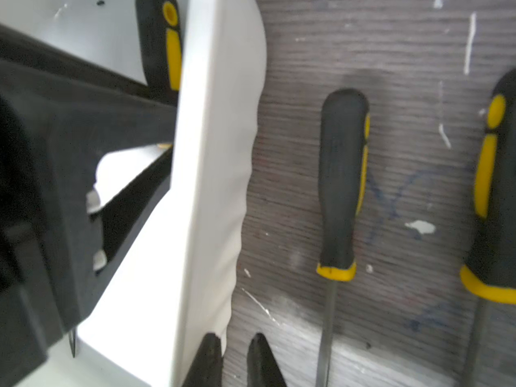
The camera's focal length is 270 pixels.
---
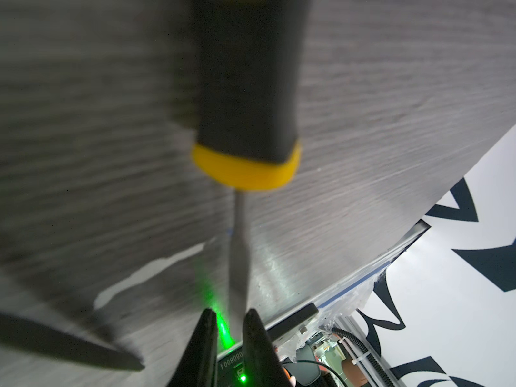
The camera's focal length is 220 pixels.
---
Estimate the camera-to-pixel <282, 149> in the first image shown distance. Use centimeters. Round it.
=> That's 11 centimetres.
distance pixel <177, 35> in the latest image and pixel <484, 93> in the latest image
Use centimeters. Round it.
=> 14 centimetres
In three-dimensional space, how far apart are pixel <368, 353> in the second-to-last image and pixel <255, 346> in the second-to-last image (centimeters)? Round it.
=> roughly 5 centimetres
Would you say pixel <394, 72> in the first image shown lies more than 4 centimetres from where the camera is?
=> Yes
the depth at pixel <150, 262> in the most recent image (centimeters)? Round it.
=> 6 centimetres or so.
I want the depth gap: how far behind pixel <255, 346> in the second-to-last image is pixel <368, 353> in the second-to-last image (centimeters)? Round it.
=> Roughly 3 centimetres farther from the camera.
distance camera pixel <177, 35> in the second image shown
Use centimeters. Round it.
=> It's roughly 3 centimetres from the lens.
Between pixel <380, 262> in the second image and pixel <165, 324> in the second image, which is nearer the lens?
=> Should be pixel <165, 324> in the second image.
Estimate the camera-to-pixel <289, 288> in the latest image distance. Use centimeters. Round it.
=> 16 centimetres.
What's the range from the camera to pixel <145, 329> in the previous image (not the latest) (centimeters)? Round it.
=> The depth is 15 centimetres.
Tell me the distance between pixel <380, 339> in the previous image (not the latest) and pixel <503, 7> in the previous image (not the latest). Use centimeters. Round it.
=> Just about 11 centimetres.
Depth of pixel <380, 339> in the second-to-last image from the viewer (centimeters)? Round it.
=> Approximately 11 centimetres.
